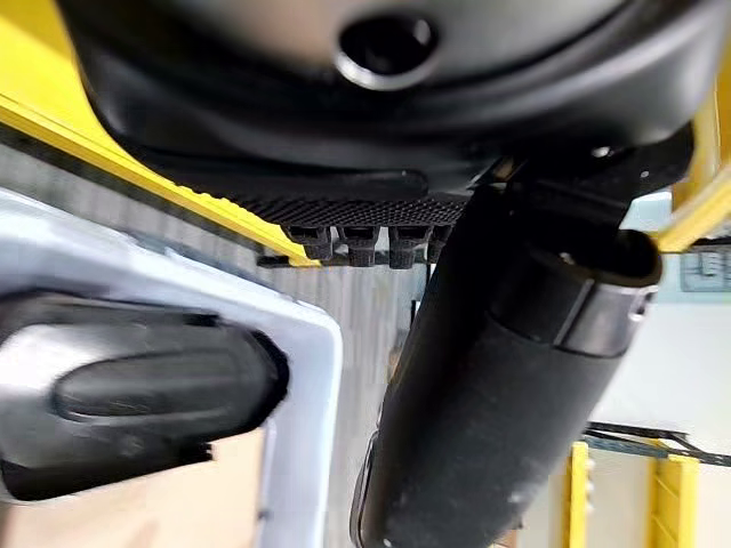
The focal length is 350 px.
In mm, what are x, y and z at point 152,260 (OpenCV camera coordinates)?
(-178, -21, 268)

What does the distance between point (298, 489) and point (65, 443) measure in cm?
29.3

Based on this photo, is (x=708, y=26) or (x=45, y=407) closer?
(x=708, y=26)

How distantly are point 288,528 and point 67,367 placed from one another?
35.4 centimetres

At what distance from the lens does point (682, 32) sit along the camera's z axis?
1.51 inches

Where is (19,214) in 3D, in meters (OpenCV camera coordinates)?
(-0.202, -0.041, 0.191)

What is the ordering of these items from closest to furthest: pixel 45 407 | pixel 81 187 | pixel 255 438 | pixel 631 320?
pixel 631 320, pixel 45 407, pixel 255 438, pixel 81 187

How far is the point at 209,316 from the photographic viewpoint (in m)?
0.386

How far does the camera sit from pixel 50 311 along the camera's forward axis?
0.266 meters

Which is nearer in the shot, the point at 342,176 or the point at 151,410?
the point at 342,176

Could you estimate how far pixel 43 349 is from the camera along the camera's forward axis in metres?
0.264

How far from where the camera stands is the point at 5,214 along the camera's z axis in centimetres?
18.5

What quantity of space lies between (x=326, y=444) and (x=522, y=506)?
455mm

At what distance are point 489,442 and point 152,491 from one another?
0.389 meters

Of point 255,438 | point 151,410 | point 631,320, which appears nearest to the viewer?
point 631,320

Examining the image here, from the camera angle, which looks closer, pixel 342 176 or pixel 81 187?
pixel 342 176

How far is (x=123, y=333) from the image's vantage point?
309 millimetres

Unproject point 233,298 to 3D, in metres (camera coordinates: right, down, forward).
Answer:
(-0.159, 0.012, 0.370)

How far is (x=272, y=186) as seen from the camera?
0.067 m

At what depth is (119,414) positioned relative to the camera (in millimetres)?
308

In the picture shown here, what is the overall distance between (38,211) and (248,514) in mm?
408

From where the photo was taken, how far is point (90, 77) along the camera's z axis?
47 millimetres

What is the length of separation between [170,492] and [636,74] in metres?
0.455
